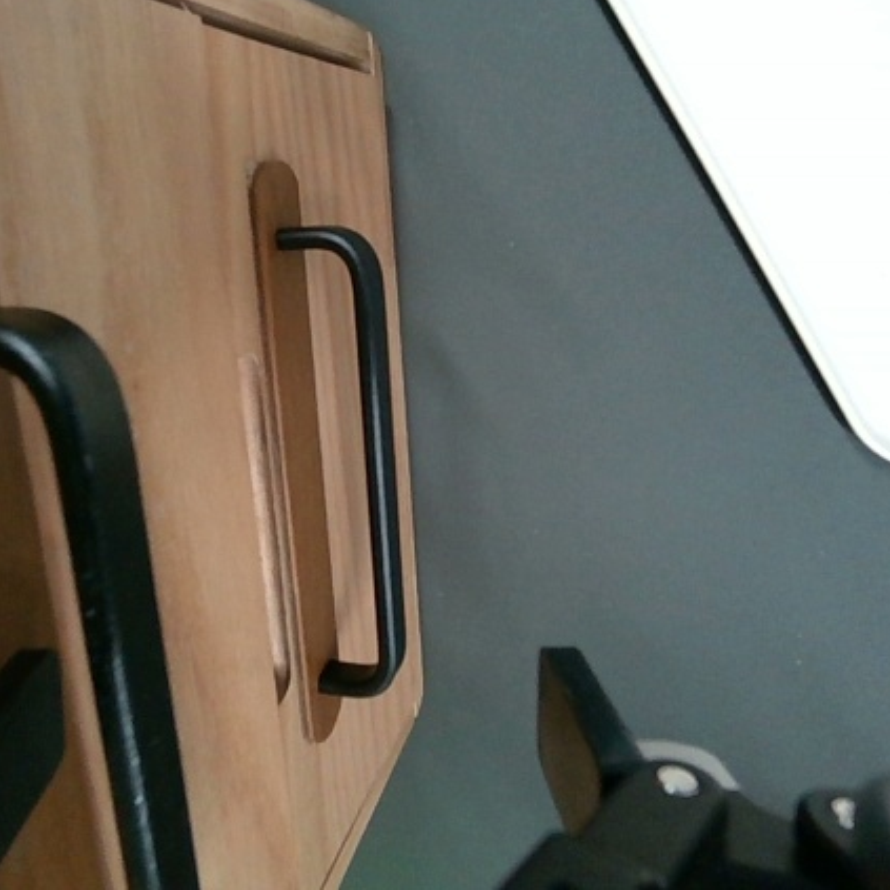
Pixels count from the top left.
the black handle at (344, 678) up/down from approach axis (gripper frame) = down 3 inches
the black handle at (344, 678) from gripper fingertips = 6 inches
